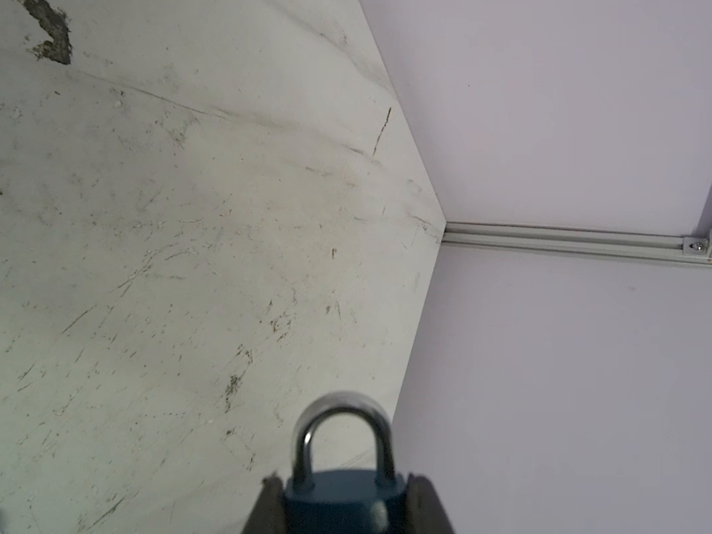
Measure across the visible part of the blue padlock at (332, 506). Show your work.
Actual size ~ 2.1 cm
Opposite edges: (284, 506), (404, 506)
Size in the image = 404 - 284 = 120 px
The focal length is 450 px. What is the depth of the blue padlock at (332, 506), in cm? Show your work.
Depth = focal length * actual size / size in the image = 450 * 2.1 / 120 = 7.9 cm
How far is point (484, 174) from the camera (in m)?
0.681
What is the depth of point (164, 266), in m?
0.298
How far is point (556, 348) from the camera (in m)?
0.671
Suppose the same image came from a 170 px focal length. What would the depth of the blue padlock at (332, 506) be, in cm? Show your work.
Depth = focal length * actual size / size in the image = 170 * 2.1 / 120 = 3.0 cm
